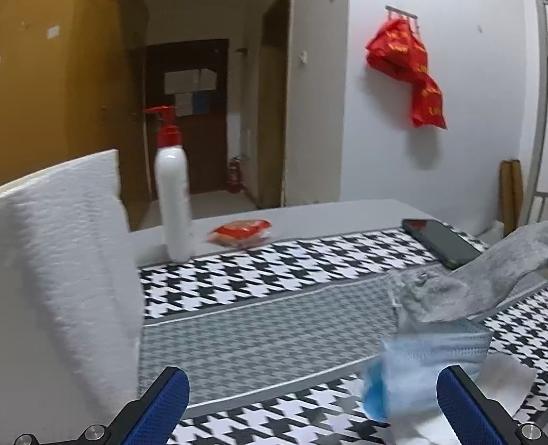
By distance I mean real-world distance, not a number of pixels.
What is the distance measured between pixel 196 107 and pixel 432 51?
9.549ft

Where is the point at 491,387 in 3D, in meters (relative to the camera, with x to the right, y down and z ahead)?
(0.159, 0.115, 0.151)

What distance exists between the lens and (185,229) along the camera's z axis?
368 mm

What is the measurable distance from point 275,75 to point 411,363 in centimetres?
285.0

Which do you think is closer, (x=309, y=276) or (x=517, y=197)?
(x=309, y=276)

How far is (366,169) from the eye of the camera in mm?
1443

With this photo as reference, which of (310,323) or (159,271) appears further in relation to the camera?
(159,271)

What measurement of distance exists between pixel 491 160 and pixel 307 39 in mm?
1473

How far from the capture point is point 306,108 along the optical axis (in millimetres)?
1733

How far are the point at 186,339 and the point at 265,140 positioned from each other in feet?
8.91

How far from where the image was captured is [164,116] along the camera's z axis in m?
0.34

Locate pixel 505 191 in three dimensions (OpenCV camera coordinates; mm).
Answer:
(1678, -323, 1726)

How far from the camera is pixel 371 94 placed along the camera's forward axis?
1.32 metres

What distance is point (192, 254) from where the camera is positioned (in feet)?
1.27

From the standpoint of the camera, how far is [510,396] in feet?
0.45

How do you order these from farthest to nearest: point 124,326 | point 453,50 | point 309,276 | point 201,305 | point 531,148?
point 531,148 → point 453,50 → point 309,276 → point 201,305 → point 124,326

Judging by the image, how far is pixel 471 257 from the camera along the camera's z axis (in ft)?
1.13

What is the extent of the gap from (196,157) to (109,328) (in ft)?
12.51

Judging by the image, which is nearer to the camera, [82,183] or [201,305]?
[82,183]

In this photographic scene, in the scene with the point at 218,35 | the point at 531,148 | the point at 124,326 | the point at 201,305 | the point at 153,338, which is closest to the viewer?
the point at 124,326

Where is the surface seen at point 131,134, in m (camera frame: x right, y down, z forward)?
(-1.416, -0.930, 2.667)

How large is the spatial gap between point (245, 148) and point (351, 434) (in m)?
3.54

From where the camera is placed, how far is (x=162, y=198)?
1.142 ft
